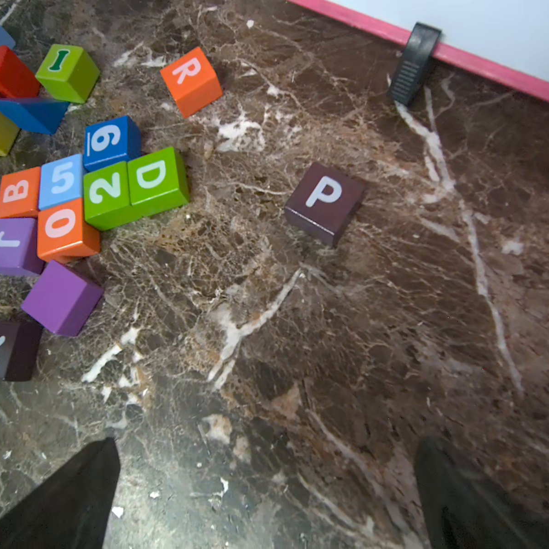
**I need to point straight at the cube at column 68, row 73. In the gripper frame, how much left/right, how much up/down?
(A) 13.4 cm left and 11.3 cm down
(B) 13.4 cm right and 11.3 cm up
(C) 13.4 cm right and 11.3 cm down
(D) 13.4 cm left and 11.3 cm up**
(D) 13.4 cm left and 11.3 cm up

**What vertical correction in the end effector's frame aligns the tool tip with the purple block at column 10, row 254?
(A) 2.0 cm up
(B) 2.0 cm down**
(A) 2.0 cm up

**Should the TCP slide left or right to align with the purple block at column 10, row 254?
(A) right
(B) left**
(B) left

